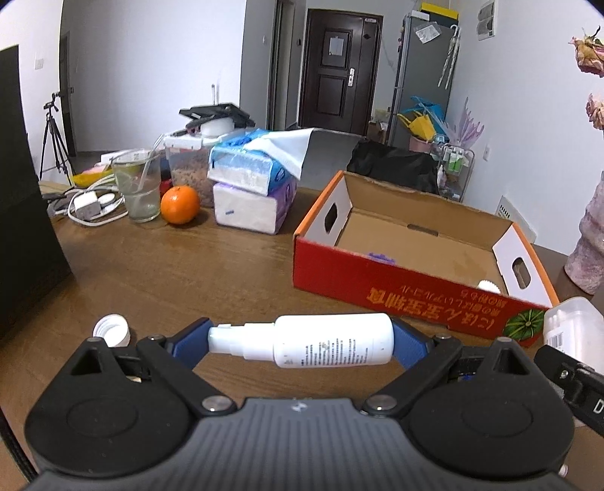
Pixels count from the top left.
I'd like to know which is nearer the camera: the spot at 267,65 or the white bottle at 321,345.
The white bottle at 321,345 is nearer the lens.
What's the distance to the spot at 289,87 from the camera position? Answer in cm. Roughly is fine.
About 360 cm.
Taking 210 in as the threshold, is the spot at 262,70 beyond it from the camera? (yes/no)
no
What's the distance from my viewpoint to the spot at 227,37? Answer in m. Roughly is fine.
Its depth is about 1.95 m.
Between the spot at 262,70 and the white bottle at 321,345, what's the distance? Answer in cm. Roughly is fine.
Best guess: 324 cm.
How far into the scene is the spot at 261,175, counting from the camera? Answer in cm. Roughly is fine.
I'd say 36 cm.
